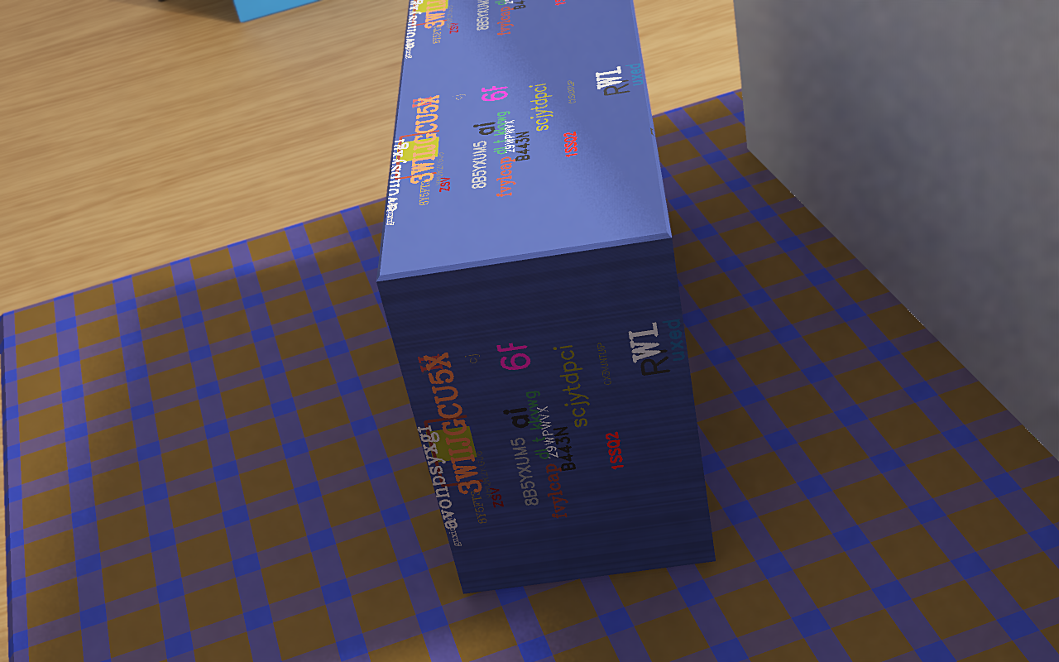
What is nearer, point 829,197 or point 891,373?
point 891,373

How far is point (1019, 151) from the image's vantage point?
1.069 ft

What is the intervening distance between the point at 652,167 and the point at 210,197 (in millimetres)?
1566

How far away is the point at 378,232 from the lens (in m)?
0.486

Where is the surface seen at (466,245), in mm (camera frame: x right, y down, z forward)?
(-13, -17, 303)

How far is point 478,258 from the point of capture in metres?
0.298

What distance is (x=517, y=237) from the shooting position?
0.302 meters

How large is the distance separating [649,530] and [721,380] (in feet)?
0.230

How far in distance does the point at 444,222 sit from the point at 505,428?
0.046 meters

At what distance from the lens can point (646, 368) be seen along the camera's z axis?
12.33 inches

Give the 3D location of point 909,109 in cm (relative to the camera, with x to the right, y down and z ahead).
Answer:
(9.2, -5.3, 36.9)

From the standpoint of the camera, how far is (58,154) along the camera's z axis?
198.2 centimetres

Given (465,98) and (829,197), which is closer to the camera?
(465,98)

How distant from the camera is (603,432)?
32.3 cm

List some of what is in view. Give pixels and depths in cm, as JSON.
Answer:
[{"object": "box", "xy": [540, 295], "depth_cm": 30.2}]

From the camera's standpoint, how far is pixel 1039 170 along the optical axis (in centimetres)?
32.1

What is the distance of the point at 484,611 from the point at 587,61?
0.129 meters

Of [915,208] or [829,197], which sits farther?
[829,197]
